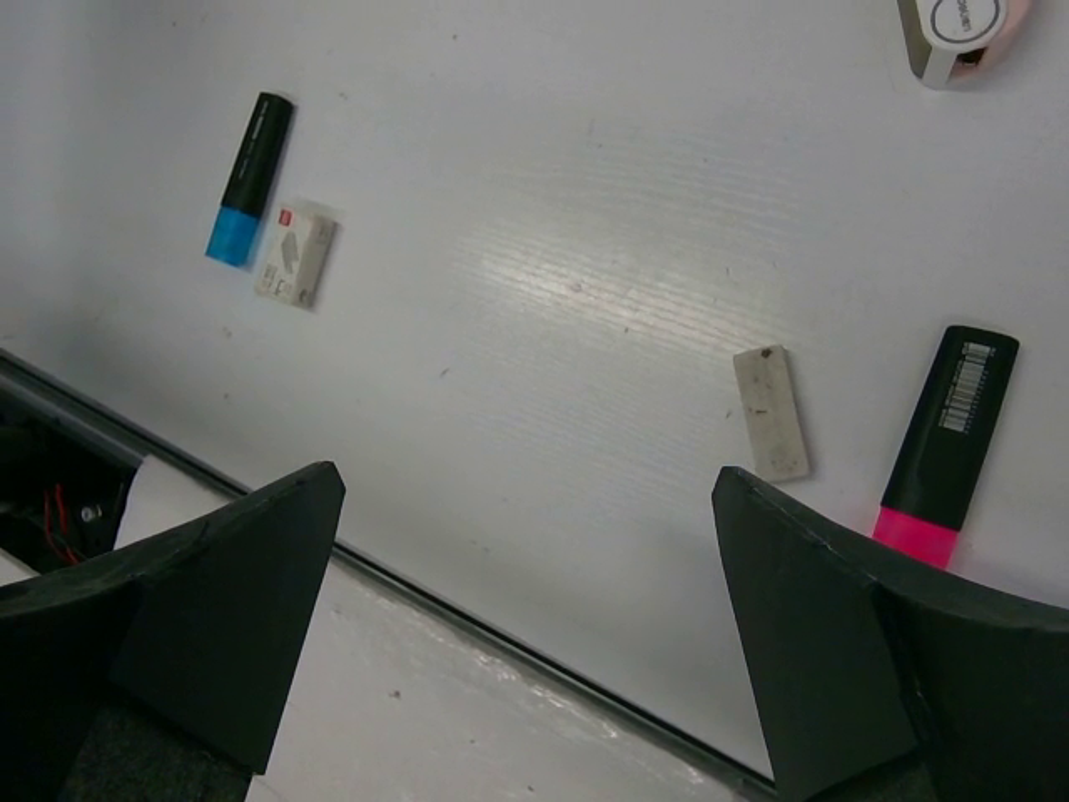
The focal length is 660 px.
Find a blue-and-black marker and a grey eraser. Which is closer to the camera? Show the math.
Blue-and-black marker: pixel (248, 176), depth ≈ 38.8 cm
Grey eraser: pixel (770, 415), depth ≈ 26.4 cm
Comparison: 26.4 < 38.8
Closer: grey eraser
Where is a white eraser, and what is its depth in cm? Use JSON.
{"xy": [294, 254], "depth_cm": 36.7}
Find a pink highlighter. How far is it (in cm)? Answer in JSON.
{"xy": [944, 443], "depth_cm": 23.5}
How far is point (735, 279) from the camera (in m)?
0.281
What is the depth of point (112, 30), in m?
0.469
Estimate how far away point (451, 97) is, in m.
0.346
